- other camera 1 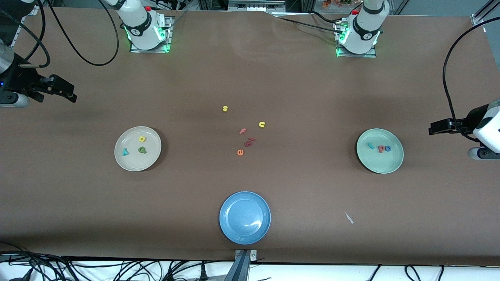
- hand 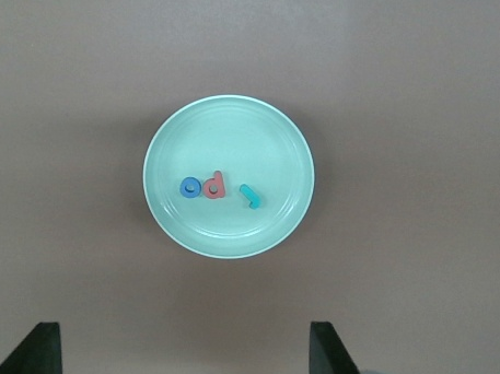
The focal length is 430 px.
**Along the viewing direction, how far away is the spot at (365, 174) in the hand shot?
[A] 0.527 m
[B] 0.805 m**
[A] 0.527 m

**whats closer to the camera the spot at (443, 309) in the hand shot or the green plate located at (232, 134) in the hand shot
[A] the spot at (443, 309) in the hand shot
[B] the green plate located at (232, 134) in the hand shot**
[B] the green plate located at (232, 134) in the hand shot

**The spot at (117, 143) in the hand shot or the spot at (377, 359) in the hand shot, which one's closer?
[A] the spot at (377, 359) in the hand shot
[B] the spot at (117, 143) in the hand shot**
[B] the spot at (117, 143) in the hand shot

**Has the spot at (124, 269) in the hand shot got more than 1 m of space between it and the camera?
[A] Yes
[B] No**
[B] No

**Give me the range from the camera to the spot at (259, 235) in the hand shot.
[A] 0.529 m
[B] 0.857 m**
[A] 0.529 m

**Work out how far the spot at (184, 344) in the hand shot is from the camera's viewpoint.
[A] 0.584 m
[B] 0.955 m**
[A] 0.584 m

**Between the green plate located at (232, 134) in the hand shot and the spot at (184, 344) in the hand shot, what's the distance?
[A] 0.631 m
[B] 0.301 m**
[B] 0.301 m

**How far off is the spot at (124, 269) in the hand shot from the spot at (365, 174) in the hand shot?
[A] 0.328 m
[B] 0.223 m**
[A] 0.328 m

